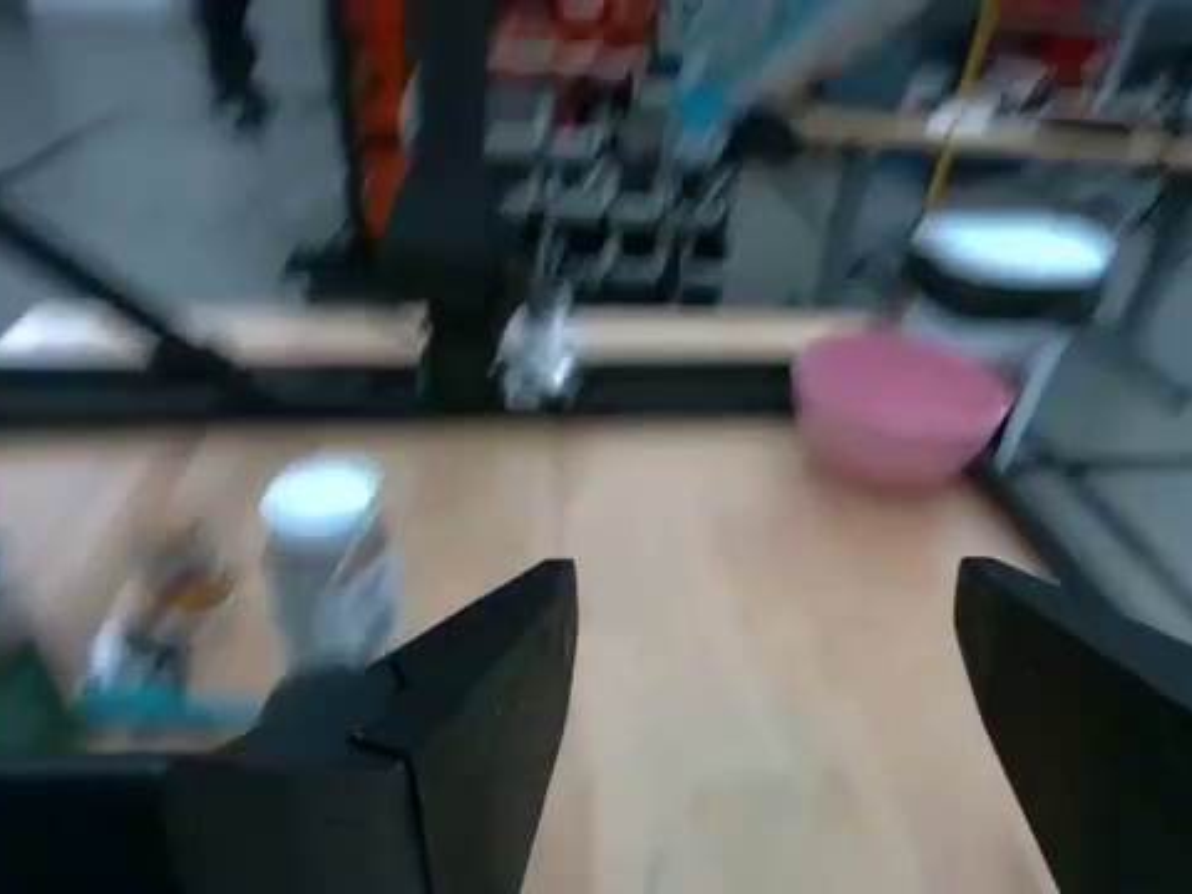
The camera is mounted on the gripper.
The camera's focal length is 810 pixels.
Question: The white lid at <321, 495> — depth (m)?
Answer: The depth of the white lid at <321, 495> is 0.343m.

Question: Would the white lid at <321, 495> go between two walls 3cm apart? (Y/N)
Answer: N

